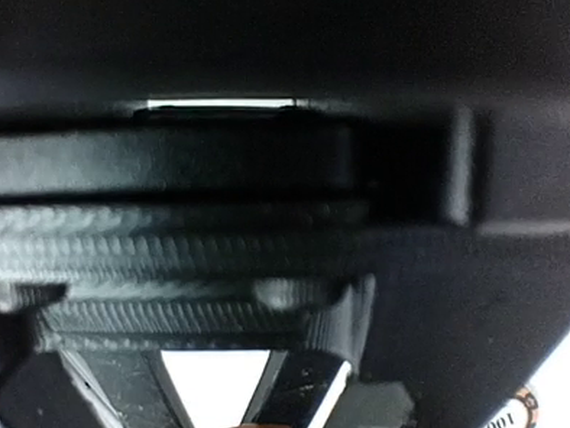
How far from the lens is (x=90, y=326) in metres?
0.049

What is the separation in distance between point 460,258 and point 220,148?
0.060 ft

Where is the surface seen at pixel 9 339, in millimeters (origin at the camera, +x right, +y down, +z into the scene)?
(-26, 12, 42)

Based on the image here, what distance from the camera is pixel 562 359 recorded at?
20.3 cm

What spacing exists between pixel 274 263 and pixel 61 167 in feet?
0.053

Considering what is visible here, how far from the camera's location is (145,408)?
0.258ft

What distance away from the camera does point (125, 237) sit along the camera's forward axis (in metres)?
0.033

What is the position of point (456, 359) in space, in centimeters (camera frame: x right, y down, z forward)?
(1.4, 1.2, 3.9)

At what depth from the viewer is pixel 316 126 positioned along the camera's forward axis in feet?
0.106

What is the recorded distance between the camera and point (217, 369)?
213 mm

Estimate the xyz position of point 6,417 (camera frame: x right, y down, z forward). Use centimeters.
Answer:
(-2.7, 2.0, 4.0)

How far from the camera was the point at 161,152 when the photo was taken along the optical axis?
3.2 cm

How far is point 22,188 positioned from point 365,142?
24mm

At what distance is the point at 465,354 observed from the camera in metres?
0.039

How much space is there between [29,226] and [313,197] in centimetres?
2.0

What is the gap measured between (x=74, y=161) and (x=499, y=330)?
0.035m

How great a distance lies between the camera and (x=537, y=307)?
37 mm

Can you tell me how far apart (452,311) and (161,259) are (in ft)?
0.073
